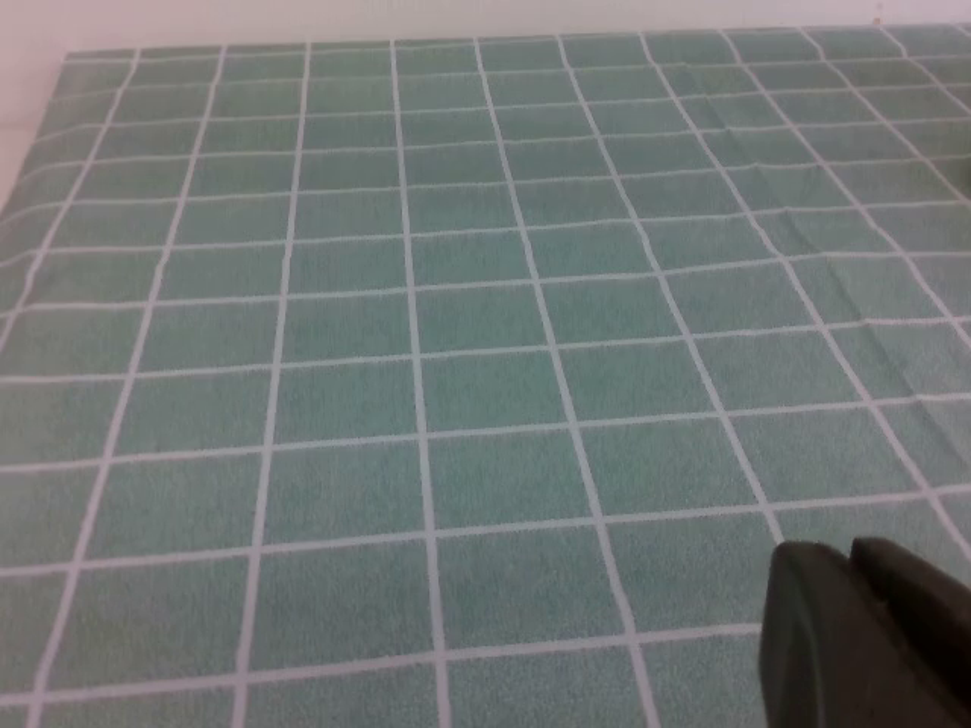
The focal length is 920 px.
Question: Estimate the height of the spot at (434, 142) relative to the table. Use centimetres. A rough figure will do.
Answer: Its height is 0 cm.

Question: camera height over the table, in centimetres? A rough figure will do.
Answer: The camera is at 20 cm.

